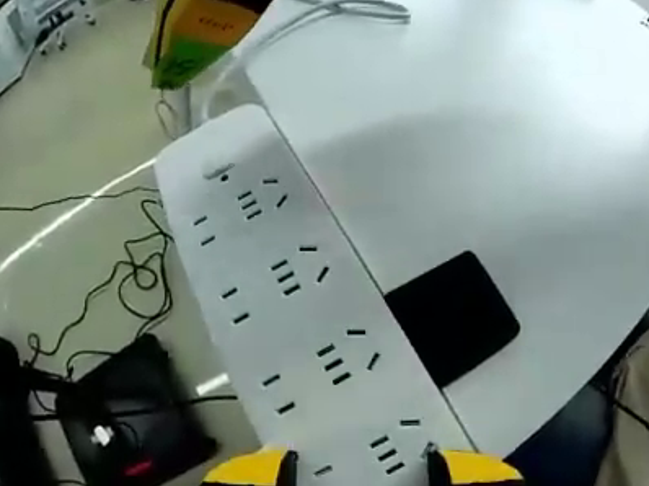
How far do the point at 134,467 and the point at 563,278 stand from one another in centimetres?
99.5

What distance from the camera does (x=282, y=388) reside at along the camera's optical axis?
125 millimetres

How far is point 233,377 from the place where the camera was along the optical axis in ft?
0.422

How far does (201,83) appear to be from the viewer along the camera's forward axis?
4.233 ft

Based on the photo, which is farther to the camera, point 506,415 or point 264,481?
point 506,415

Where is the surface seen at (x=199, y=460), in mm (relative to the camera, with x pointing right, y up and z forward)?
(-346, -552, 724)

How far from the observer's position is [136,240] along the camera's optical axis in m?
1.025

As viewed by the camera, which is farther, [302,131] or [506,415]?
[302,131]

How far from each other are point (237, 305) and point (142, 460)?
0.874 meters

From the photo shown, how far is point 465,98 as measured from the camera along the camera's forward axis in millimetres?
222

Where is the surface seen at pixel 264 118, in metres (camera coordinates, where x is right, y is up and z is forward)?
(-0.035, 0.073, 0.188)

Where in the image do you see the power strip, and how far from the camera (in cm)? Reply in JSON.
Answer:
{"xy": [299, 341], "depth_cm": 13.2}

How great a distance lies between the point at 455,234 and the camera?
0.168 meters

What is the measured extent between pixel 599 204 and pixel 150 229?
1.155 meters

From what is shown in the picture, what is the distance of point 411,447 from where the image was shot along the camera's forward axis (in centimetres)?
11.1

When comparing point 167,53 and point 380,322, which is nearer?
point 167,53

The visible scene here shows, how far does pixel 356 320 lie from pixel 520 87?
250mm

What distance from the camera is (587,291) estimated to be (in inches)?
6.04
